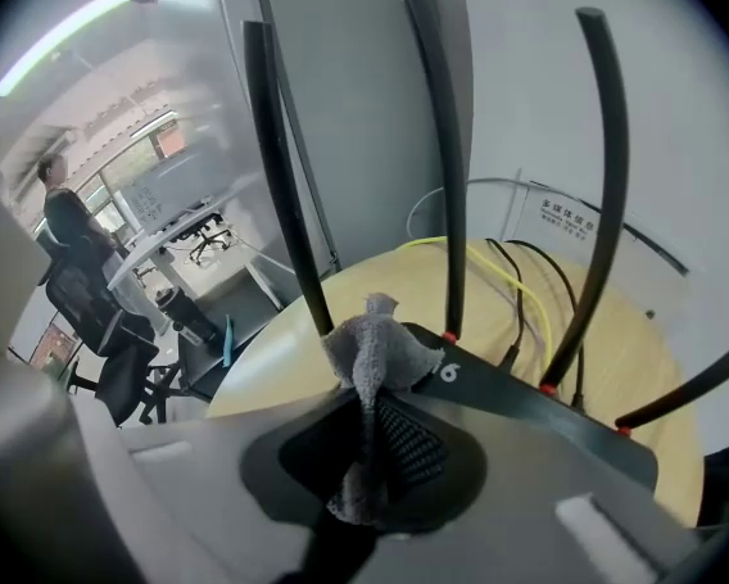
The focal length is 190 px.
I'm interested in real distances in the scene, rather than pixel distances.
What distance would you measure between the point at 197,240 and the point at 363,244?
334.3 cm

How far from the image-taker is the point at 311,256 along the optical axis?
80 millimetres

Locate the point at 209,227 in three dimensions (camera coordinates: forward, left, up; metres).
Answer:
(2.396, 2.332, 0.978)

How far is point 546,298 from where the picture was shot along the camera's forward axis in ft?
0.58

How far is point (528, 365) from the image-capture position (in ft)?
0.45

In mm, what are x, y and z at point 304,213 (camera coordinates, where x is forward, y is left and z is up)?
(250, 82, 108)

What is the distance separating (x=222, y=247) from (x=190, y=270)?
549mm

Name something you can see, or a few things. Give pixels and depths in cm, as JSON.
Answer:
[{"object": "cloth", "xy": [376, 345], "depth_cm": 10.6}]

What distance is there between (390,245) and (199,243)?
327.1cm

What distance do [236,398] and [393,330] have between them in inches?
6.85

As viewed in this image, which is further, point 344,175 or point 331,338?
point 344,175

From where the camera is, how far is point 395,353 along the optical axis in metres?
0.11

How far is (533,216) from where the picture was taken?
0.25 metres

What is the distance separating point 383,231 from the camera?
0.39 metres

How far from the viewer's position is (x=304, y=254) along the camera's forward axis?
0.08m

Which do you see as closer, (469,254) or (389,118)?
(469,254)

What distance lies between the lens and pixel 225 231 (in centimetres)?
248.0

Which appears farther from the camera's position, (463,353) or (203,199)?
(203,199)
